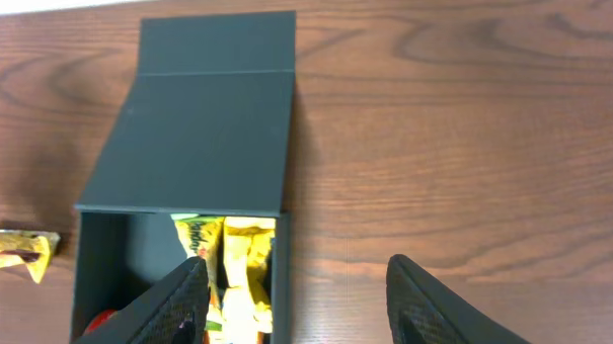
Input: If the yellow packet at (15,247) started tipping sideways toward the lid, which side of the yellow packet at (15,247), right or left as the camera sees it, would need a brace?
1. left 2. right
Output: 2.
Input: If the image were rotated 180 degrees, which side of the lid would the yellow packet at (15,247) be on, left or right?
1. left 2. right
Output: 2.
